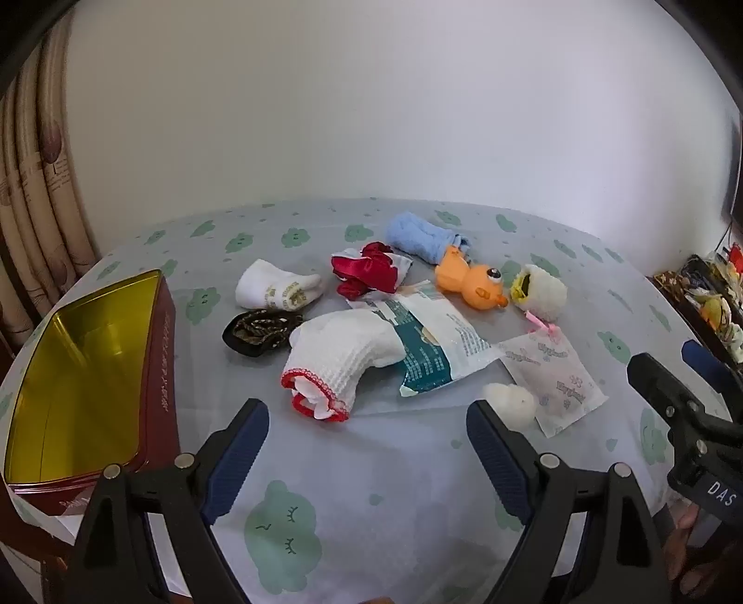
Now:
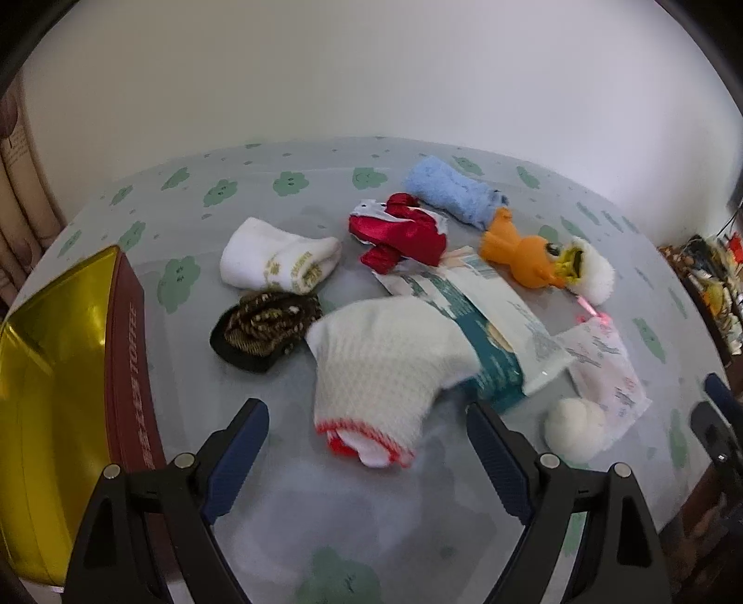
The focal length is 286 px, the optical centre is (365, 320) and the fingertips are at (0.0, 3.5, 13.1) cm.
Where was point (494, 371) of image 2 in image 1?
[421, 358]
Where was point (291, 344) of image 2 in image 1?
[278, 341]
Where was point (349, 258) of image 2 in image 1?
[331, 290]
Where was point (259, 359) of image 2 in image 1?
[254, 347]
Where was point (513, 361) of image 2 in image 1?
[439, 352]
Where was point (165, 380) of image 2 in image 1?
[185, 368]
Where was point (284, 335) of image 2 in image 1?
[272, 333]
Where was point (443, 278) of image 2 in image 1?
[396, 301]
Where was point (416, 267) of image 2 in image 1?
[379, 295]
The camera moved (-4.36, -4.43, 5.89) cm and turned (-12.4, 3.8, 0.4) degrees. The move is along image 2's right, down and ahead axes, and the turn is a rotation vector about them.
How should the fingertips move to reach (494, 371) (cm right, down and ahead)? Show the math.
In image 1: (421, 358)
Lens distortion: too large to triangulate
Depth by eye ≈ 14.2 cm
Right of the camera ≈ 7.0 cm
Down from the camera ≈ 2.8 cm
Offset = (right, down, depth) - fingertips = (7.0, 2.8, 14.2) - (0.0, 3.5, 13.1) = (7.0, -0.7, 1.1) cm
If I closed now, would that point be between the fingertips? no
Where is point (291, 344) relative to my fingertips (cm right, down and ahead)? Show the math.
In image 1: (278, 341)
Lens distortion: small
Corrected for the turn = (278, 341) rotated by (12.4, -3.8, -0.4) degrees = (256, 279)
Disparity in y = 279 - 344 = -65 px
Pixels from centre = 279 - 320 = -41 px
Depth = (focal length × move down - pixels from centre × move ahead) / disparity = (286 × (-4.43) - (-41) × 5.89) / (-65) = (-1266.98 - (-241.49)) / (-65) = -1025.49 / (-65) = 15.8 cm
Right of the camera = (x - centre x) × depth / focal length = (291 - 365) × 15.8 / 286 = -4.1 cm
Down from the camera = (y - centre y) × depth / focal length = (344 - 320) × 15.8 / 286 = 1.3 cm
Offset = (right, down, depth) - fingertips = (-4.1, 1.3, 15.8) - (0.0, 3.5, 13.1) = (-4.1, -2.2, 2.7) cm
If I closed now, would that point be between the fingertips? no
